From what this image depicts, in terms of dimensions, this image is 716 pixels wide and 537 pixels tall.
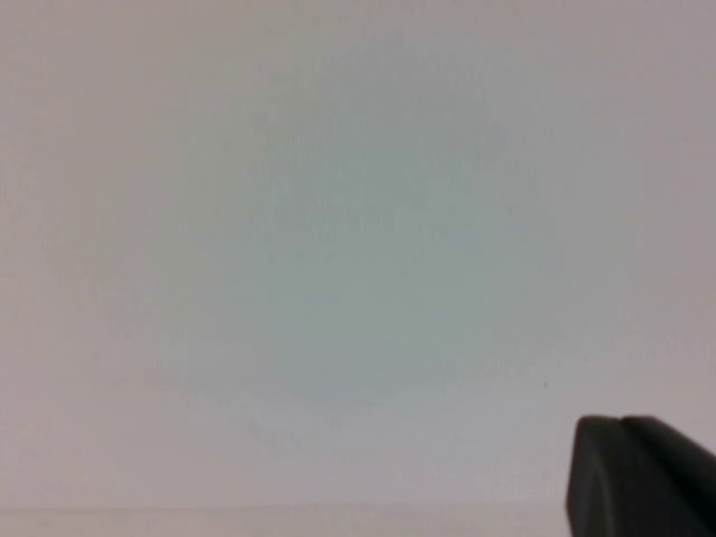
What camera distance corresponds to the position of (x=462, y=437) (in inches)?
21.20

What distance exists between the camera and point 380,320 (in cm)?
50.6

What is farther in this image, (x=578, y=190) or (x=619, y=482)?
(x=578, y=190)

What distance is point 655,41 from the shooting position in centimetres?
44.9

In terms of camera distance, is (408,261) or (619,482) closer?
(619,482)

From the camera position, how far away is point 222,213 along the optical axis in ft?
1.565

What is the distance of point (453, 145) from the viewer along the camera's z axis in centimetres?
46.5

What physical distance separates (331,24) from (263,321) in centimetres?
21.5

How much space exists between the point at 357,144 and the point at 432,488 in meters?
0.287

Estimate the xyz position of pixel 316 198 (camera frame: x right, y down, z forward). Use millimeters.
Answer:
(-23, -55, 476)

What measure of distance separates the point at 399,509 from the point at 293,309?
0.672ft

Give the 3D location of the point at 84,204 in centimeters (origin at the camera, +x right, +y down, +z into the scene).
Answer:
(-18.3, -5.0, 47.1)

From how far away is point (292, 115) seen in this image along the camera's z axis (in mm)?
459

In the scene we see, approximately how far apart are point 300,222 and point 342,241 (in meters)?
0.033

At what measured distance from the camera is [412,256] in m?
0.489

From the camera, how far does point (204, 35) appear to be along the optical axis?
1.443 feet

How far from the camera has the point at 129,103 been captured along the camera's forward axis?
0.450 meters

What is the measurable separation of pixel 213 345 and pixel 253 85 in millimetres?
192

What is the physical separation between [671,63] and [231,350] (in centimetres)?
36.7

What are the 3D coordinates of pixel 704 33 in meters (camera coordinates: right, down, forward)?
(0.234, -0.161, 0.448)
